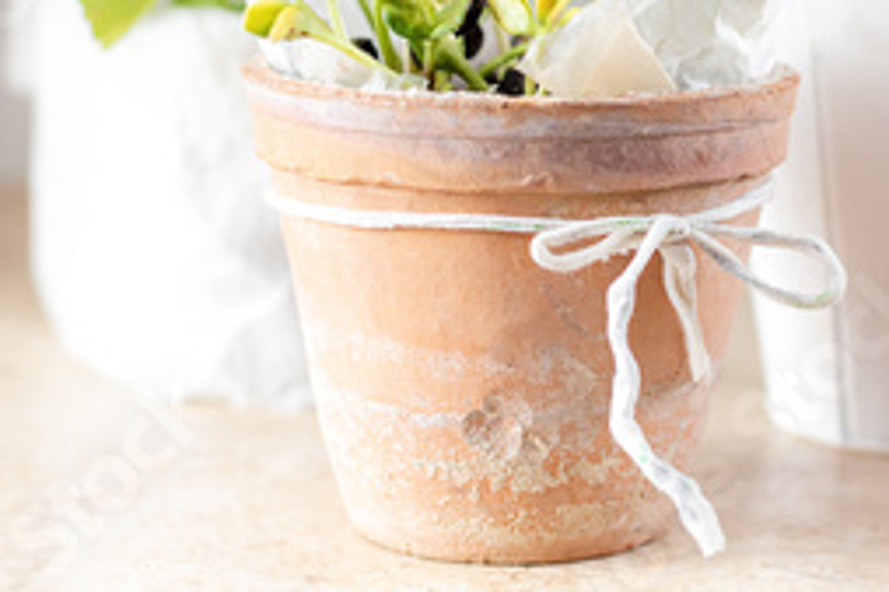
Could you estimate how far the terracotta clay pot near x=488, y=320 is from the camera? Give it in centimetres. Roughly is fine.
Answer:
59 cm
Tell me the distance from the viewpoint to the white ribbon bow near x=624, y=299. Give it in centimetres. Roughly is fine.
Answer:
58 cm
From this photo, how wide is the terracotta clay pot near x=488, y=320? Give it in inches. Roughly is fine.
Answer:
4 in
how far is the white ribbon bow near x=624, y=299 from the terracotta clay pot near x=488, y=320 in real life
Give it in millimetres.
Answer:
29 mm
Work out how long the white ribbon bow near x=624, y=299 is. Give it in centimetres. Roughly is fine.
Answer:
11 cm
